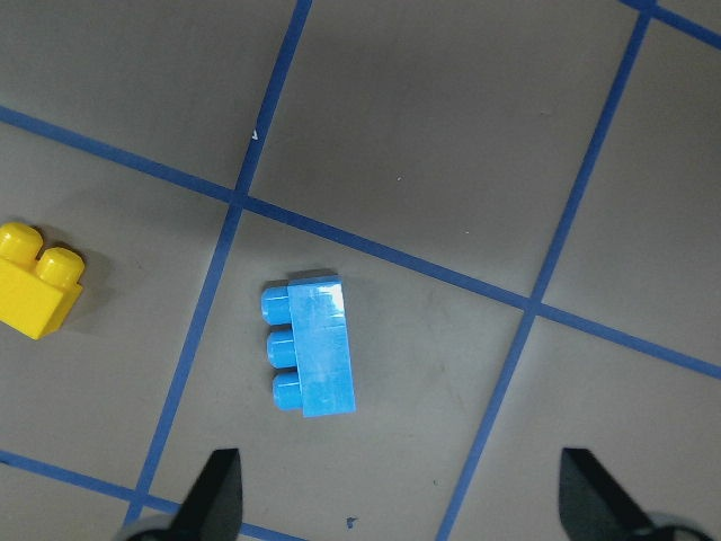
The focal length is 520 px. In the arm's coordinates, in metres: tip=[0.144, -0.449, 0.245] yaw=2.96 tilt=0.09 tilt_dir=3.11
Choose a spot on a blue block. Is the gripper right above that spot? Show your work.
Blue block: pixel (313, 348)
Where the gripper would land: (355, 317)
Error right in the image ≈ -0.032 m
Error up in the image ≈ -0.015 m
Image right, in the arm's axes = (cos(yaw), sin(yaw)) = (cos(2.96), sin(2.96)) = (-0.984, 0.181)
Image up, in the arm's axes = (-sin(yaw), cos(yaw)) = (-0.181, -0.984)
Move = error right × image right + error up × image up = -0.032 × (-0.984, 0.181) + (-0.015) × (-0.181, -0.984) = (0.034, 0.009) m
New position = tip + move = (0.144, -0.449) + (0.034, 0.009) = (0.178, -0.440) m
Distance to move = √(0.034² + 0.009²) = 0.035 m
Lined up (within 0.02 m)? 0.035 ≥ 0.02, so no
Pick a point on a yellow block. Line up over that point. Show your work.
Yellow block: pixel (41, 290)
Where the gripper would land: (355, 317)
Error right in the image ≈ -0.210 m
Error up in the image ≈ 0.032 m
Image right, in the arm's axes = (cos(yaw), sin(yaw)) = (cos(2.96), sin(2.96)) = (-0.984, 0.181)
Image up, in the arm's axes = (-sin(yaw), cos(yaw)) = (-0.181, -0.984)
Move = error right × image right + error up × image up = -0.210 × (-0.984, 0.181) + 0.032 × (-0.181, -0.984) = (0.201, -0.069) m
New position = tip + move = (0.144, -0.449) + (0.201, -0.069) = (0.345, -0.518) m
Distance to move = √(0.201² + (-0.069)²) = 0.213 m
Lined up before the move (within 0.02 m)? 0.213 ≥ 0.02, so no
